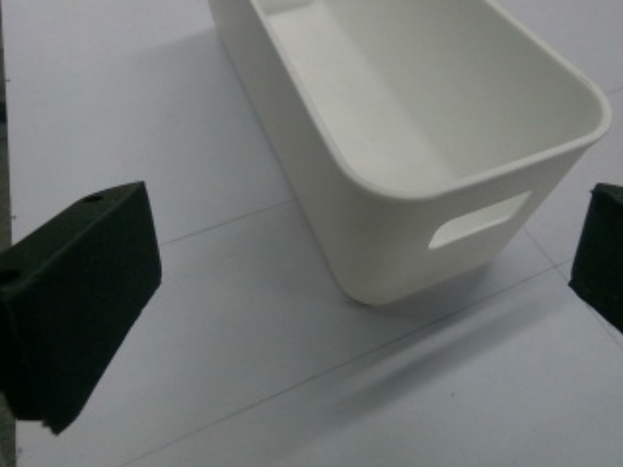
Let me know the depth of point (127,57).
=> The camera is 31.2 centimetres from point (127,57).
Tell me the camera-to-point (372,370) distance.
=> 18.4 centimetres from the camera.
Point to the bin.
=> (433,125)
